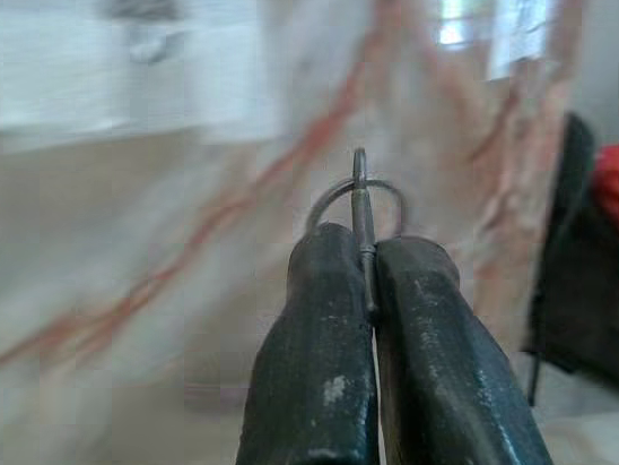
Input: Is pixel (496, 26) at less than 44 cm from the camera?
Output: yes
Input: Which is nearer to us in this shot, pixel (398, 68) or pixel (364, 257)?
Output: pixel (364, 257)
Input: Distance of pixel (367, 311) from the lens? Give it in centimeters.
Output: 7.5
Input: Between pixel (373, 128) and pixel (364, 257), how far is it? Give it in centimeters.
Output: 14.3
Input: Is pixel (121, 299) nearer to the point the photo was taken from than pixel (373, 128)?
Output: yes
